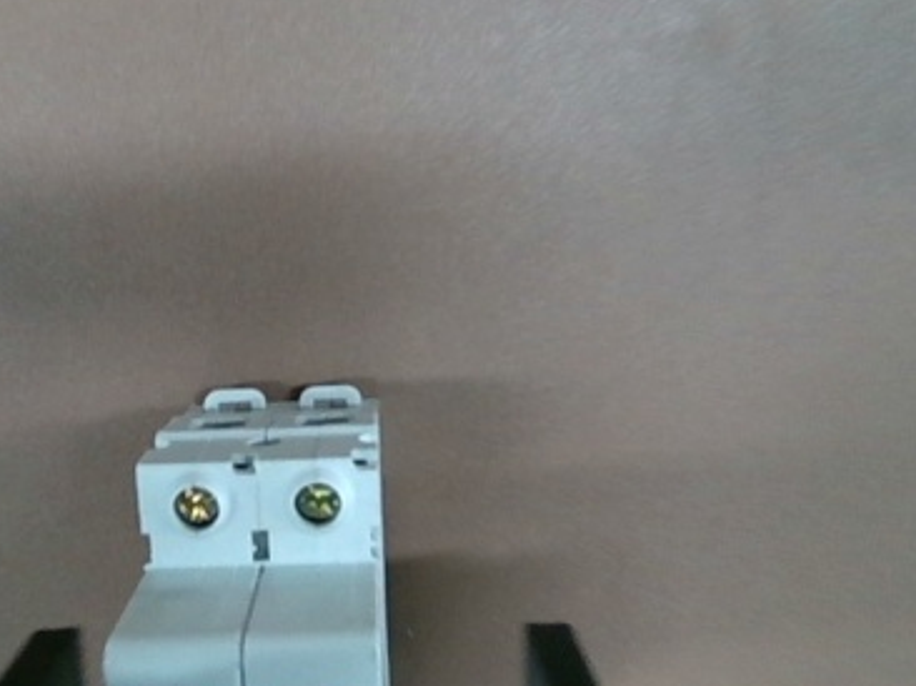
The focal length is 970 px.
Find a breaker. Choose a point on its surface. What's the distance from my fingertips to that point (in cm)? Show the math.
Where the fingertips would meet: pixel (302, 659), depth ≈ 16.4 cm
Breaker: pixel (254, 654), depth ≈ 12.5 cm
Ahead = object depth - fingertip depth = 12.5 - 16.4 = -3.9 cm
Right of the fingertips ≈ -0.4 cm
Down from the fingertips ≈ -1.5 cm
Straight-line distance = √(ahead² + right² + down²) = √((-3.9)² + (-0.4)² + (-1.5)²) = 4.2 cm
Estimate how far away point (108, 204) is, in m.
0.176
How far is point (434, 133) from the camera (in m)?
0.173
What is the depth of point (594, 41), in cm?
17.0
